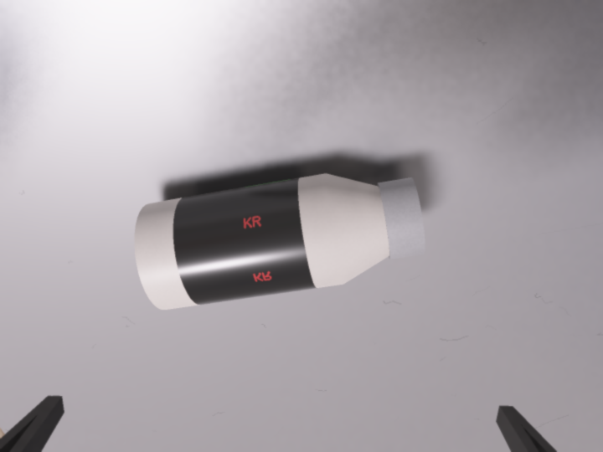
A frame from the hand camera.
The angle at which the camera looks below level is 52 degrees.
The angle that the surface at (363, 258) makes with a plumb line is 66 degrees.
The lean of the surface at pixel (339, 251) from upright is 63 degrees.
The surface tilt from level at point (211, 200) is 86 degrees.
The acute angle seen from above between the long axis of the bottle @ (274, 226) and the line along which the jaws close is 13 degrees.
